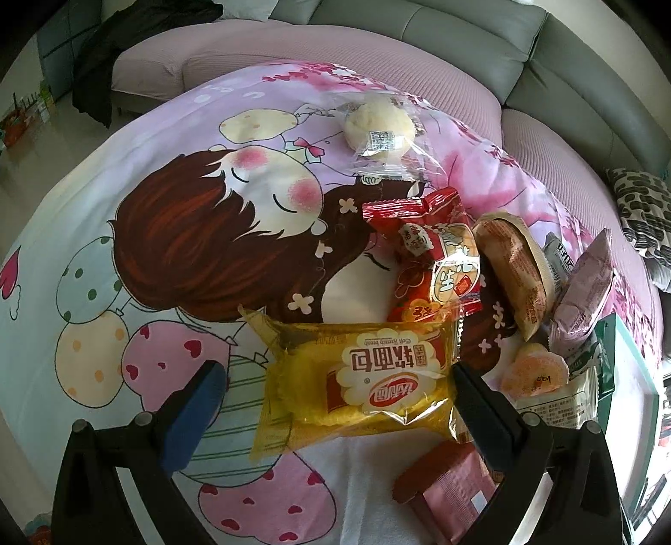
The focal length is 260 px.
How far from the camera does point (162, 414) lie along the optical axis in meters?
0.062

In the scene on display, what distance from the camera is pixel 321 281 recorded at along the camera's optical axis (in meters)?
0.148

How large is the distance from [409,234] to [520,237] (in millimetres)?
95

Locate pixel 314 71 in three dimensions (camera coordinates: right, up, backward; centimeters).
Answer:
(-2.8, 27.7, -28.5)

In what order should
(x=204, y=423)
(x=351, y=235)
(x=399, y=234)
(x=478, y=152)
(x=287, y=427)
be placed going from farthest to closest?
(x=478, y=152) > (x=351, y=235) > (x=399, y=234) > (x=287, y=427) > (x=204, y=423)

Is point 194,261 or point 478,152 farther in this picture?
point 478,152

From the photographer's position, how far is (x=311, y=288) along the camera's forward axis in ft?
0.476

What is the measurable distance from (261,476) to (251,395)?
42 millimetres

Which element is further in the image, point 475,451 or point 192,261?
point 192,261

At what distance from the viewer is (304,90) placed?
0.800 feet

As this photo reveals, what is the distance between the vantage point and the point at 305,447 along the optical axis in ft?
0.344

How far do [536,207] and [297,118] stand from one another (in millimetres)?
277

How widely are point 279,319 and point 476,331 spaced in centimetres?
12.3

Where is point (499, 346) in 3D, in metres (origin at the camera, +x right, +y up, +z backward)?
(0.112, -0.049, -0.150)

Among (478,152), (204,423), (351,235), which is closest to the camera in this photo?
(204,423)

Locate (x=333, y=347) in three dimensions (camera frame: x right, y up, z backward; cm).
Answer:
(-0.1, -2.9, -9.8)

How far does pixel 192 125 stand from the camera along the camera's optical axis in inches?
7.36

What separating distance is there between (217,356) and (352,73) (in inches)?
15.98

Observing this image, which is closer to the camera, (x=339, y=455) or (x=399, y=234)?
(x=339, y=455)

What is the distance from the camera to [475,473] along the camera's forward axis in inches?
3.54

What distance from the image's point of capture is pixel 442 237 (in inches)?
4.91

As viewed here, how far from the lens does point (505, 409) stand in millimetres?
64

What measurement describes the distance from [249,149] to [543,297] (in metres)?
0.238
